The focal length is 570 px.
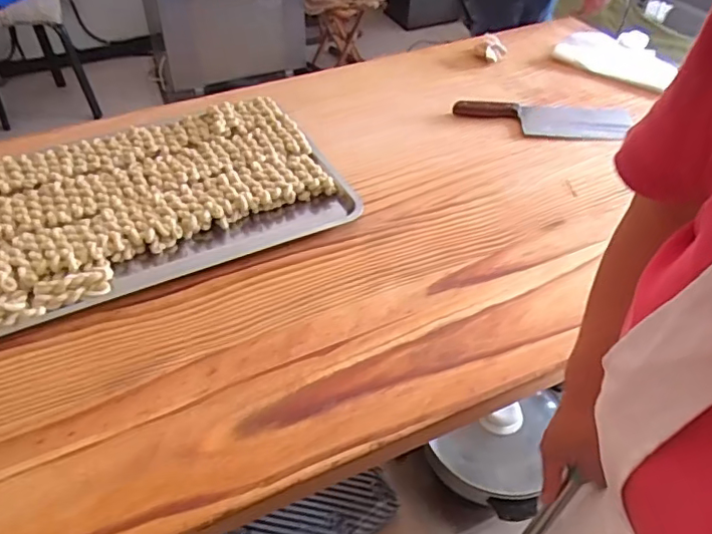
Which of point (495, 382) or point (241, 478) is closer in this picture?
point (241, 478)

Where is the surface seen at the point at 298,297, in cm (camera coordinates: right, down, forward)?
(-7.6, 4.1, 75.2)

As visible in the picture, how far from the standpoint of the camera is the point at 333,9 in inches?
75.15

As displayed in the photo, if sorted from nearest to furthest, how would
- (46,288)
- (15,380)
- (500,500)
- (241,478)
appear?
(241,478) → (15,380) → (46,288) → (500,500)

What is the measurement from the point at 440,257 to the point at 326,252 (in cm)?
15.9

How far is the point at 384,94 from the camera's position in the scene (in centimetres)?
106.2

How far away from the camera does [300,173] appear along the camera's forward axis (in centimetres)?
87.0

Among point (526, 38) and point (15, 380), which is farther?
point (526, 38)

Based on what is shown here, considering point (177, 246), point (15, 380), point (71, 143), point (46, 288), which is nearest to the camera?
point (15, 380)

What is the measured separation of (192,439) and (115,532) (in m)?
0.112

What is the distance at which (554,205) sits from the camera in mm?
907

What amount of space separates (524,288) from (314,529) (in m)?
0.623

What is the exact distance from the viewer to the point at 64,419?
0.607m

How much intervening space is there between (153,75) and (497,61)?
125.5cm

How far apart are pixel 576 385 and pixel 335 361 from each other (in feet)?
0.920

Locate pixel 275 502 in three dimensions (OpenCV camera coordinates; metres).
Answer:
(-0.082, 0.241, 0.578)

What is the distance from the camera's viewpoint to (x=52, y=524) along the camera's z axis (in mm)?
525

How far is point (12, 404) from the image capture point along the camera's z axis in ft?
2.014

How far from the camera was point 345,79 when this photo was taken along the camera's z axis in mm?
1098

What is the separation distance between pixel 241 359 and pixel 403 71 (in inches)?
25.83

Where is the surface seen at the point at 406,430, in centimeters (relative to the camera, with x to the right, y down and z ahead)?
(5.4, 17.7, 62.1)

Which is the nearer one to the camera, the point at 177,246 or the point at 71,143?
the point at 177,246

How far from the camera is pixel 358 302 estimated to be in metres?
0.749
